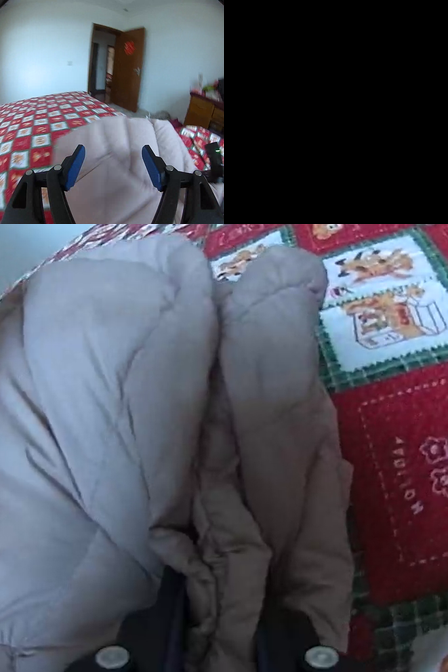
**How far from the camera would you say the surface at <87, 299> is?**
0.131 meters

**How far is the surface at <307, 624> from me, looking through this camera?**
0.087 meters

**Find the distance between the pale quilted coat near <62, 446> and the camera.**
0.124 meters

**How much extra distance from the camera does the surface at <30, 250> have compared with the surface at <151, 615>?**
1.907 meters

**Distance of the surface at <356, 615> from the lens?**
0.124 meters

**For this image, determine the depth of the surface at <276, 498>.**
0.102 meters

